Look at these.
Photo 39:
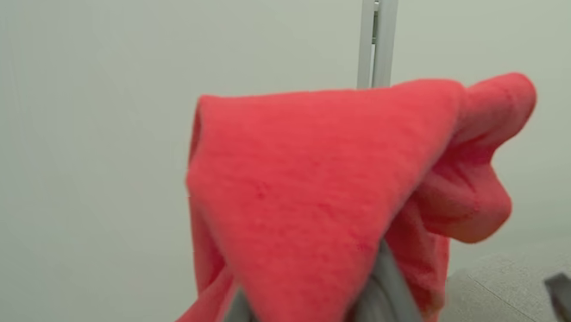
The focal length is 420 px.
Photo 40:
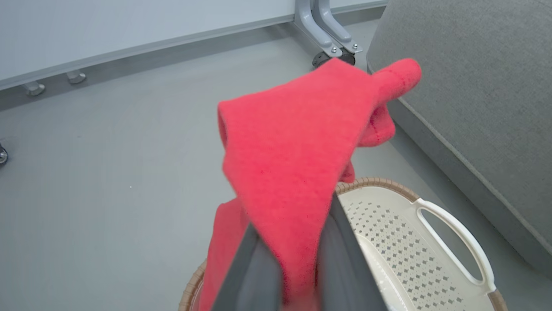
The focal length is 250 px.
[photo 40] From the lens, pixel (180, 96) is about 583mm away.
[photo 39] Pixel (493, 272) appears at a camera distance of 625mm.
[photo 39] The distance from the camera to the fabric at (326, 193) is 79mm.
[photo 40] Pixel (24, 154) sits 484mm from the camera.
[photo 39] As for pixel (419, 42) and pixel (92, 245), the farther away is pixel (419, 42).
